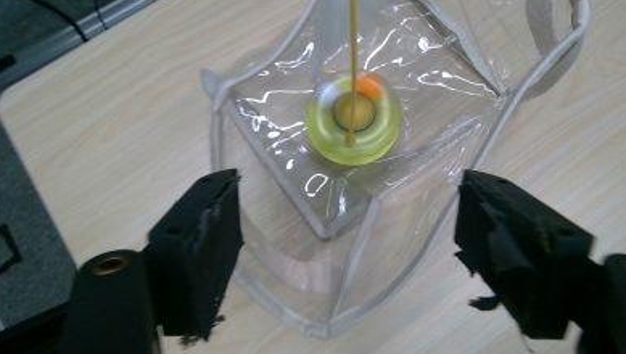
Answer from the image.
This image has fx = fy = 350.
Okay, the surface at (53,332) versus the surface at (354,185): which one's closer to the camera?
The surface at (53,332).
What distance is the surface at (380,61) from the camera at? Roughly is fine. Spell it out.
Fifteen inches.
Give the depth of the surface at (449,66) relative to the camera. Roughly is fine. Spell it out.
Fifteen inches.
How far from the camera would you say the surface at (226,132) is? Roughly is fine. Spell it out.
Fourteen inches.
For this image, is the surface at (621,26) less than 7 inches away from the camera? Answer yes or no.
No.
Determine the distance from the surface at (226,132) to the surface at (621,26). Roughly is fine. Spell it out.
Eighteen inches.
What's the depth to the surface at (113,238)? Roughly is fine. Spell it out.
Fourteen inches.
